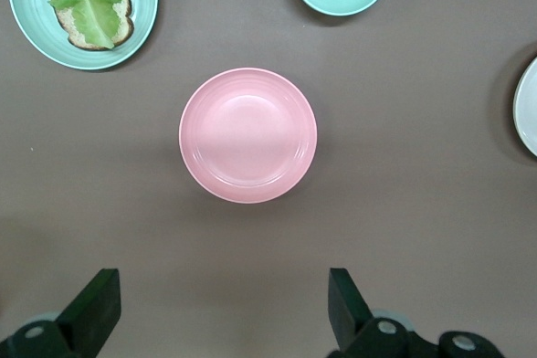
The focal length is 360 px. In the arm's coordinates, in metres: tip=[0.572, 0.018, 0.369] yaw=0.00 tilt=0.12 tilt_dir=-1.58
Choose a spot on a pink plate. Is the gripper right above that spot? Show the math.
Pink plate: at (247, 124)
Spot straight below the gripper: (240, 133)
Offset right in the image ≈ 0.010 m
Offset up in the image ≈ 0.012 m
Image right, in the arm's axes = (cos(yaw), sin(yaw)) = (cos(0.00), sin(0.00)) = (1.000, 0.000)
Image up, in the arm's axes = (-sin(yaw), cos(yaw)) = (0.000, 1.000)
Move = offset right · image right + offset up · image up = 0.010 · (1.000, 0.000) + 0.012 · (0.000, 1.000) = (0.010, 0.012) m
Target = tip + move = (0.572, 0.018) + (0.010, 0.012) = (0.582, 0.030) m
Distance to move = √(0.010² + 0.012²) = 0.016 m
Lined up (within 0.02 m)? 0.016 < 0.02, so yes
